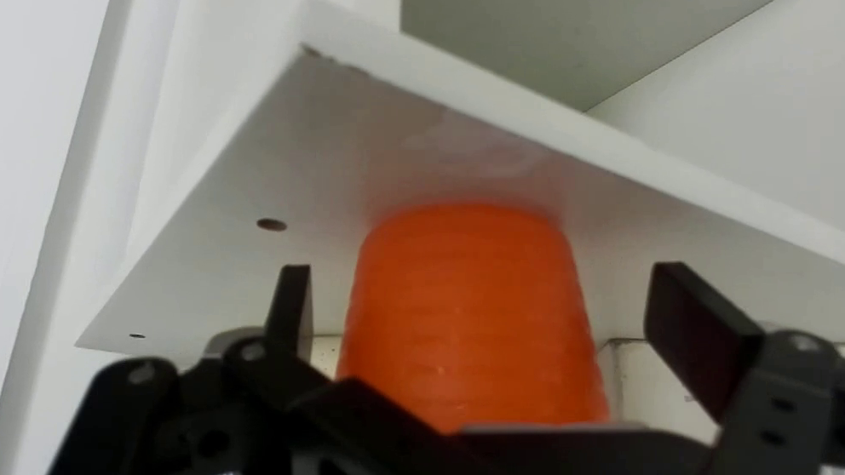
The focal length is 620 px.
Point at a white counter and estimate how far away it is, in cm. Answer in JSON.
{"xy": [322, 168], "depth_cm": 14.1}
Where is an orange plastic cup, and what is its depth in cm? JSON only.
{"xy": [468, 313], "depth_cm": 14.0}
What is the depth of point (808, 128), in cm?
40.3
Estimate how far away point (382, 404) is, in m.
0.093
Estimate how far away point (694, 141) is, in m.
0.473
